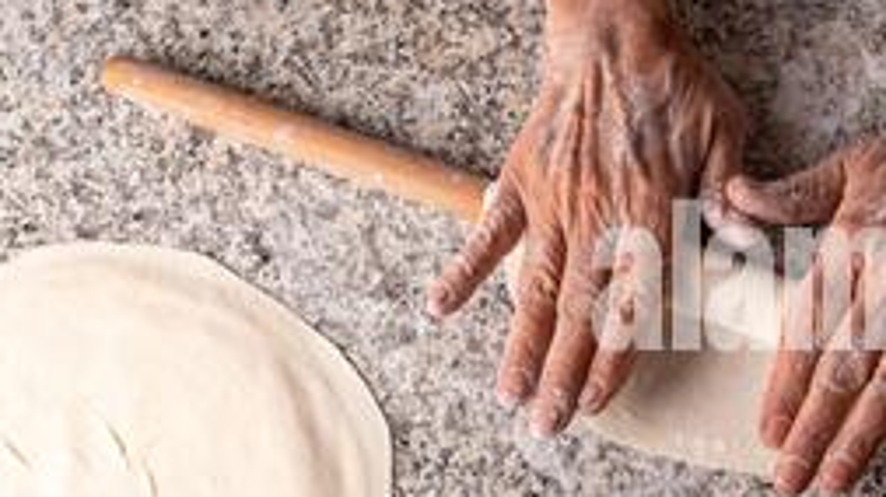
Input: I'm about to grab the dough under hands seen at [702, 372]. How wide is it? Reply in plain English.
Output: Approximately 12.0 cm.
